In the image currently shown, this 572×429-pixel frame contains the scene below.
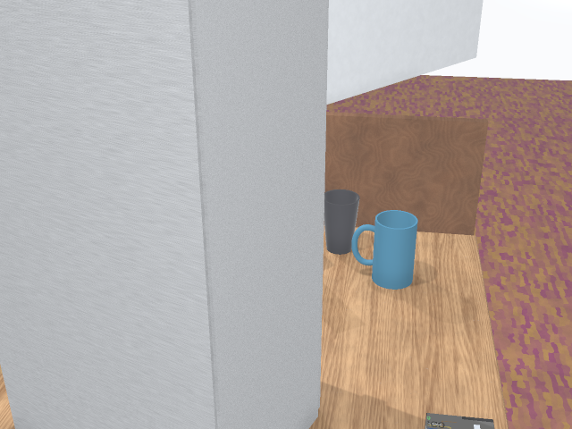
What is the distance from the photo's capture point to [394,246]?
1138mm

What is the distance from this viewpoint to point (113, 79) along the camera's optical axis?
570 mm

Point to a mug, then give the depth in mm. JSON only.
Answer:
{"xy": [391, 248], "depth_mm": 1142}

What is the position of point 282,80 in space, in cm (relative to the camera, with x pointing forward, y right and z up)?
(63.9, -0.3, 11.9)

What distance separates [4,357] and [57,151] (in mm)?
319

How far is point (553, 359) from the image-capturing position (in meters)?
2.336

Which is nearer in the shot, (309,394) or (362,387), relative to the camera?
(309,394)

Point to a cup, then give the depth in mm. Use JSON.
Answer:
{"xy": [340, 220], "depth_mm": 1238}

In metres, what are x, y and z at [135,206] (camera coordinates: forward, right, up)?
(0.616, -0.130, 0.007)

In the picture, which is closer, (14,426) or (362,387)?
(14,426)

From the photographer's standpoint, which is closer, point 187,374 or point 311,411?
point 187,374

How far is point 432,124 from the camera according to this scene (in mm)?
1369

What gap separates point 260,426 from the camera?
0.763 metres

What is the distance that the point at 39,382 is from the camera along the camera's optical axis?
813mm

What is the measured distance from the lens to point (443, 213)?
4.748 feet

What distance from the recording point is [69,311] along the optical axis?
0.728 meters

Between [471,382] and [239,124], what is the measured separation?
22.13 inches

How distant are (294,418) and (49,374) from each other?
0.284 m

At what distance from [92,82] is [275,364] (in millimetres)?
353
